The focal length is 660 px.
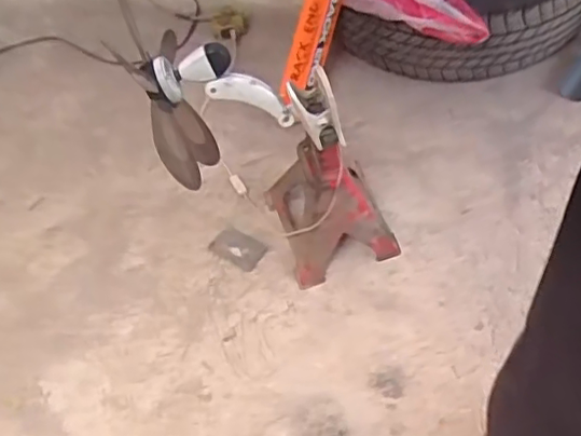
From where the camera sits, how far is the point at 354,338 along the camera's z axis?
1309 millimetres

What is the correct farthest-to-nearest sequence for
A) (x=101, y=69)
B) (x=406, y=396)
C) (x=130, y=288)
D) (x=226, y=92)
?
1. (x=101, y=69)
2. (x=130, y=288)
3. (x=406, y=396)
4. (x=226, y=92)

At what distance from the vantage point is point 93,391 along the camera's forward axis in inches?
50.75

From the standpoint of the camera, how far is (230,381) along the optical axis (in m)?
1.276

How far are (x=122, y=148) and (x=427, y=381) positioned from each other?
2.854ft

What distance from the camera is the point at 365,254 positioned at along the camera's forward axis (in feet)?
4.533

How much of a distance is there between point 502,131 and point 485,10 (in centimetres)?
28.5

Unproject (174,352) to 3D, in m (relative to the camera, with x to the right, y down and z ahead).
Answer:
(-0.236, 0.272, 1.332)

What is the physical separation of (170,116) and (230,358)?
527mm

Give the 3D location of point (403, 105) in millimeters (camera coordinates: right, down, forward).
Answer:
(272, -271, 1582)

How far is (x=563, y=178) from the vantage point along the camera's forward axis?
143.6 centimetres

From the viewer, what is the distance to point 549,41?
1534 millimetres

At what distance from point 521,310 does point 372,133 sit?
0.516 metres

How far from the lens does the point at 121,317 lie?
1.349 meters

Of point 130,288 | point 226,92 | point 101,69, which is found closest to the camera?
point 226,92

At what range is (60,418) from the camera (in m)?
1.264

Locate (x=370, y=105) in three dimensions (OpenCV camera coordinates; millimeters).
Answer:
(190, -268, 1569)

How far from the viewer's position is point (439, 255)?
4.529ft

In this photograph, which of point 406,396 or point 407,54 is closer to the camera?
point 406,396

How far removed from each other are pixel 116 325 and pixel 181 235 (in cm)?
23.4

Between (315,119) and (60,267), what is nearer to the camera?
(315,119)

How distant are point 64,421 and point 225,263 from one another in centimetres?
44.4

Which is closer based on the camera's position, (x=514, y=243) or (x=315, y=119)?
(x=315, y=119)
